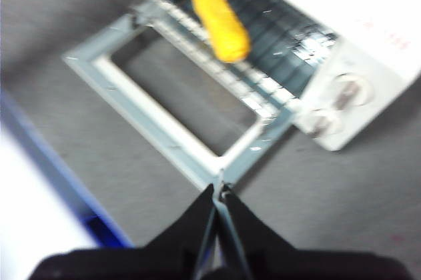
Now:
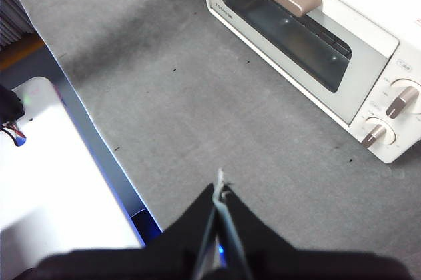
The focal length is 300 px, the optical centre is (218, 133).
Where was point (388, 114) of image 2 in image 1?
[333, 106]
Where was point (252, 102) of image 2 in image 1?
[205, 99]
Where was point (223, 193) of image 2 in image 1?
on the gripper
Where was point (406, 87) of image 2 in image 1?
[349, 81]
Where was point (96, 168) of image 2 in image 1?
[41, 179]
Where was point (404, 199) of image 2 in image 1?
[350, 182]
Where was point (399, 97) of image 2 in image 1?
[343, 91]
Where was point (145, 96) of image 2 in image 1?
[91, 97]
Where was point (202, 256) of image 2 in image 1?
on the gripper
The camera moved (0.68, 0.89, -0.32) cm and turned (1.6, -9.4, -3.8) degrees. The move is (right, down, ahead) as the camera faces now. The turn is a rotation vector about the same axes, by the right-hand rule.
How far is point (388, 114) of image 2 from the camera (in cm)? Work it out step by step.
Match in image 1: (333, 106)
Lens distortion: small
With the camera's turn undone = (333, 106) rotated by (-1.6, 9.4, 3.8) degrees = (395, 123)
Shift in y = 123 − 114 = 9 px, too small to triangulate
Depth ≈ 28.5 cm
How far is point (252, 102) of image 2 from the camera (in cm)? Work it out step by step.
Match in image 1: (205, 99)
Lens distortion: small
With the camera's turn undone = (205, 99) rotated by (-1.6, 9.4, 3.8) degrees = (256, 108)
Shift in y = 108 − 102 = 6 px, too small to triangulate
Depth ≈ 45.1 cm
